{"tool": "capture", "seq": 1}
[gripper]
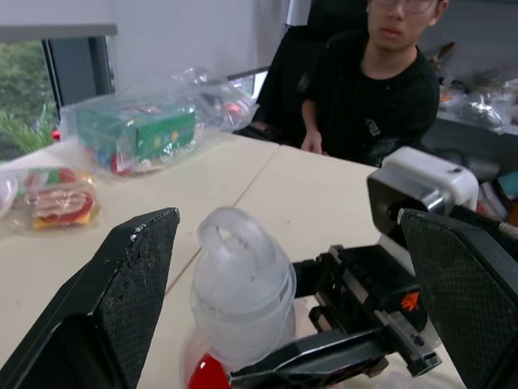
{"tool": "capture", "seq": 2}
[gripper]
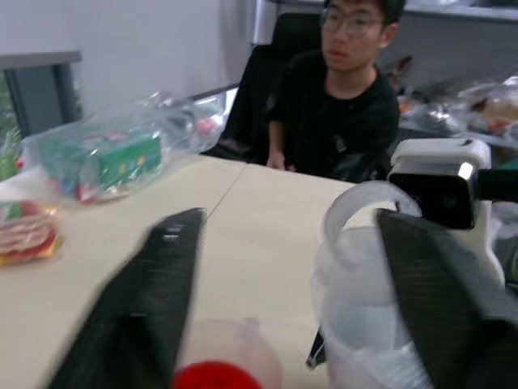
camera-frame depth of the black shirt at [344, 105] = 91 cm
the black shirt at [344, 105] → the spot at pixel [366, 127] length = 9 cm
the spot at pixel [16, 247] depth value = 38 cm
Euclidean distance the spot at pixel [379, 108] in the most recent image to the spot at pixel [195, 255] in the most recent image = 92 cm
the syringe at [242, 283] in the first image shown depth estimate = 13 cm
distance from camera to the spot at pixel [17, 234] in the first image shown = 37 cm
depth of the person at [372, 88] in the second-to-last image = 89 cm
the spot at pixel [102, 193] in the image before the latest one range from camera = 46 cm
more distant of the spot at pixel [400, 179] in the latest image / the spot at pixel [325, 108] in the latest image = the spot at pixel [325, 108] in the latest image
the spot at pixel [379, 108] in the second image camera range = 90 cm
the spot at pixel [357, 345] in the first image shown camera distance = 15 cm
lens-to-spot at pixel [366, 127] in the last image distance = 91 cm
